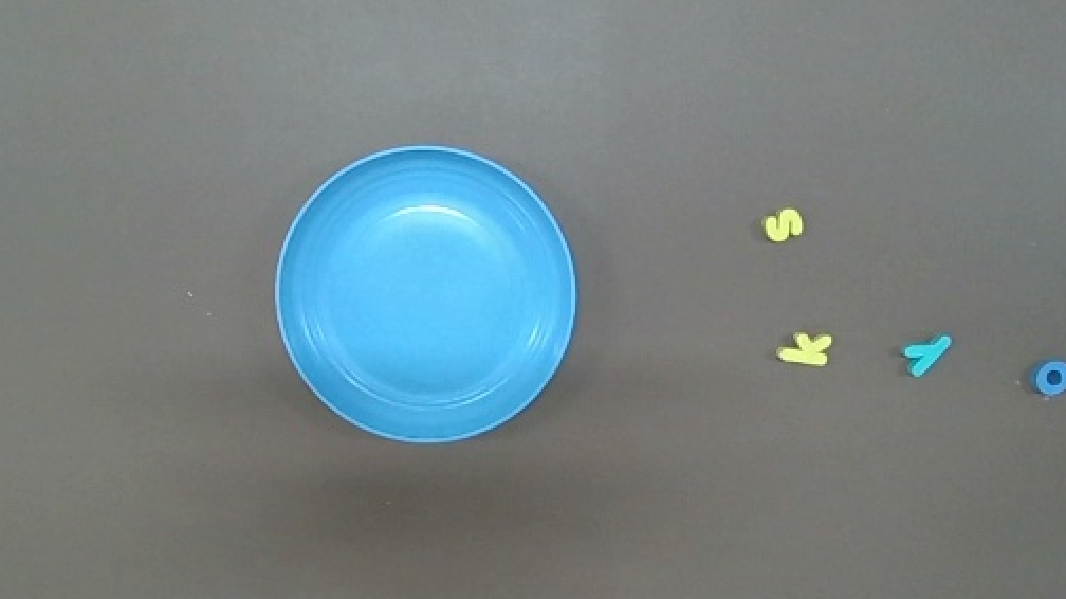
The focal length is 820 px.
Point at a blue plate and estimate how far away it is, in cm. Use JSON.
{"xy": [426, 265], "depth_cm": 55.1}
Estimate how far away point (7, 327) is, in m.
0.564
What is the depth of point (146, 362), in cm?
56.9
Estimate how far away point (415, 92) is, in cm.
53.8
